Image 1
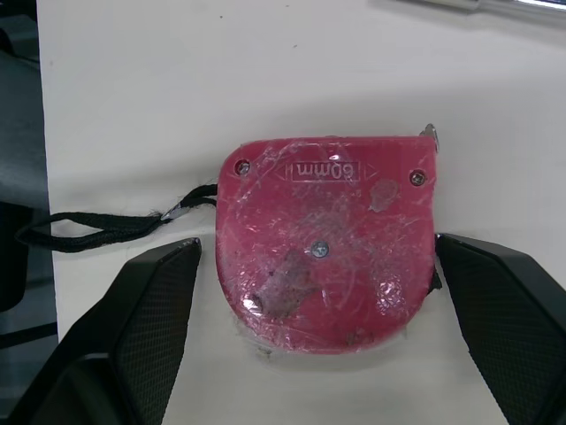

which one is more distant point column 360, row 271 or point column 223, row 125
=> Point column 223, row 125
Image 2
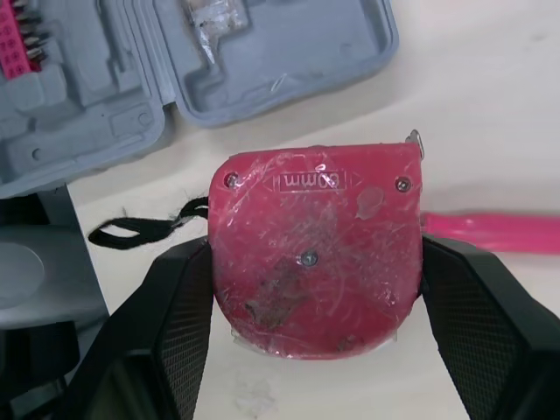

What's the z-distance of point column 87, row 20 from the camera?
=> About 20.1 cm
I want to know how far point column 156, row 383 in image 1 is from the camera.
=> About 6.9 cm
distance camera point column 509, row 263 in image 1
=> About 7.2 cm
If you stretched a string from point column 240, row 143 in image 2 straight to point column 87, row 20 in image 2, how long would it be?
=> About 11.5 cm
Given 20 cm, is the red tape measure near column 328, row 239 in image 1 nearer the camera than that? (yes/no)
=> Yes
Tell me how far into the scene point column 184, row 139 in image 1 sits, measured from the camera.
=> About 11.9 cm
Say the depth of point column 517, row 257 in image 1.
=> About 7.3 cm
